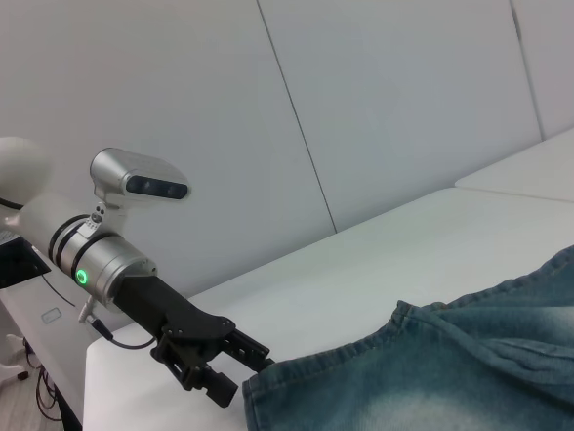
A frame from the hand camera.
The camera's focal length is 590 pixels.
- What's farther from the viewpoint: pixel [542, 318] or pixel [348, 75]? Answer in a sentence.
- In terms of distance to the camera, between pixel [542, 318] and pixel [348, 75] the larger belongs to pixel [348, 75].
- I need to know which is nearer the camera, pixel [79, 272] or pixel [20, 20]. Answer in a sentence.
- In this photo, of pixel [79, 272] and pixel [20, 20], the one closer to the camera is pixel [79, 272].
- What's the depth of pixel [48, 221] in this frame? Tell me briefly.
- The distance between the lens and pixel [48, 221] is 22.2 inches.
